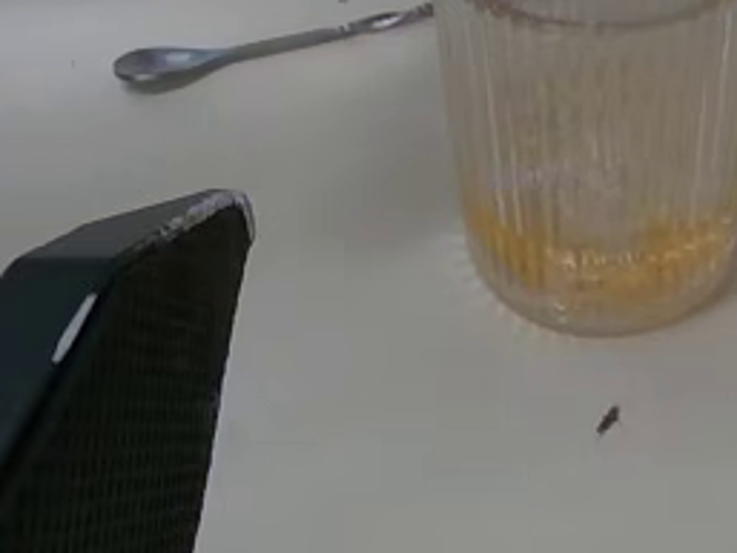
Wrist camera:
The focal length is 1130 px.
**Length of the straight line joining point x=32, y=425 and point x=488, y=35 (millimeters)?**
~147mm

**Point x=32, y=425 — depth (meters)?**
~0.068m

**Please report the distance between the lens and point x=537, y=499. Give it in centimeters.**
~24.0cm

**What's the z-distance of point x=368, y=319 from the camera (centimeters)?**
~27.3cm

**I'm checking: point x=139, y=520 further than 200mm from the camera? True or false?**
false

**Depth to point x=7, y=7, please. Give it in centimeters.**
~36.3cm

